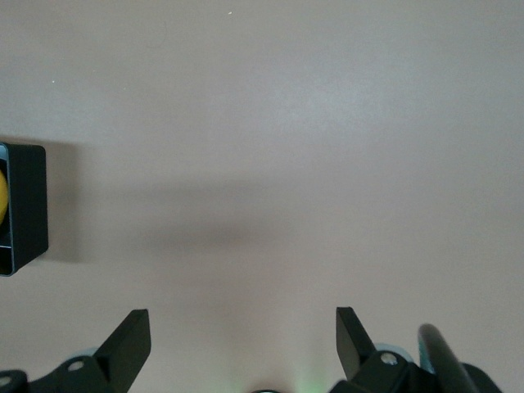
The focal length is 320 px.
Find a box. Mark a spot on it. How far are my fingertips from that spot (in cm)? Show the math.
Where the fingertips would meet: at (243, 313), depth: about 16.4 cm
Box: at (27, 205), depth: about 57.5 cm
Ahead = object depth - fingertip depth = 57.5 - 16.4 = 41.1 cm
Right of the fingertips: about -42.3 cm
Down from the fingertips: about -4.6 cm
Distance = sqrt(ahead^2 + right^2 + down^2) = sqrt(41.1^2 + (-42.3)^2 + (-4.6)^2) = 59.2 cm
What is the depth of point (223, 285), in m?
0.669
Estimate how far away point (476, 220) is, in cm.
61.8
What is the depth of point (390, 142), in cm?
59.7
